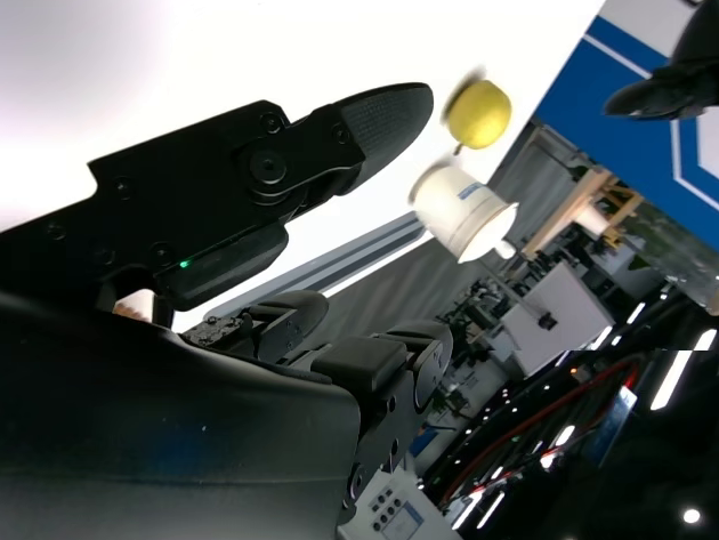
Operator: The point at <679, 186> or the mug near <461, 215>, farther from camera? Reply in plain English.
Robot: When the point at <679, 186> and the mug near <461, 215> are compared by camera distance, the farther is the point at <679, 186>.
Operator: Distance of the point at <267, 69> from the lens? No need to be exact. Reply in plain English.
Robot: The camera's distance to the point at <267, 69> comes out to 1 foot.
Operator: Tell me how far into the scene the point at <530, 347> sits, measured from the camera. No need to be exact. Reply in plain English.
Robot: The estimated depth of the point at <530, 347> from the camera is 6 feet.
